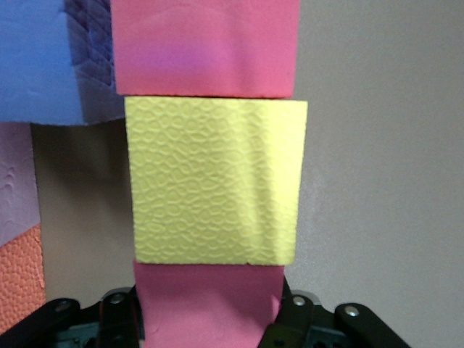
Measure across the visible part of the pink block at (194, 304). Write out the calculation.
Physical size ~ 5.5 cm
Opposite edges: (141, 304), (279, 304)
Size in pixels = 279 - 141 = 138 px
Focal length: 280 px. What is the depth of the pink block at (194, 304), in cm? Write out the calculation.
Depth = focal length * physical size / size in pixels = 280 * 5.5 / 138 = 11.2 cm
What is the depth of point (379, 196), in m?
0.165
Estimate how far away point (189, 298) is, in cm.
11.1
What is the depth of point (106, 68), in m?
0.104
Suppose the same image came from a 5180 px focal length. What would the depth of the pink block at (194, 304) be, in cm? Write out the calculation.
Depth = focal length * physical size / size in pixels = 5180 * 5.5 / 138 = 206.4 cm
